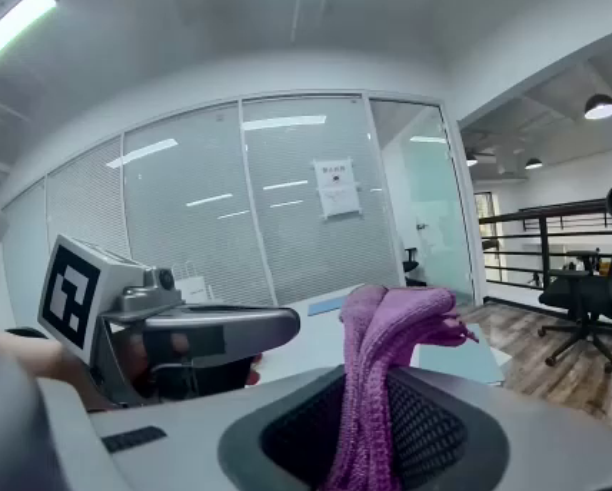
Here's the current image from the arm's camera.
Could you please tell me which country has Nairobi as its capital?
Kenya
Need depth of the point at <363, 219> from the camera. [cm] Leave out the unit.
182
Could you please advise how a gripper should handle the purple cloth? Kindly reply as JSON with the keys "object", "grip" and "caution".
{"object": "purple cloth", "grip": "pinch a gathered fold gently but firmly", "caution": "lift slowly so it does not snag or slip"}
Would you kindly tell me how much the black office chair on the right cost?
I can't tell from the photo.
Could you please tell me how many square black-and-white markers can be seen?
There is one square black-and-white marker.
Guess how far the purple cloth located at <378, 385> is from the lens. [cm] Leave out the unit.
8
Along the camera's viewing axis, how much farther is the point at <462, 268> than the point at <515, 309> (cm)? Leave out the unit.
63
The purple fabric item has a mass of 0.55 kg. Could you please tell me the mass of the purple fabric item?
0.55 kg
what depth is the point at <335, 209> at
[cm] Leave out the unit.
181
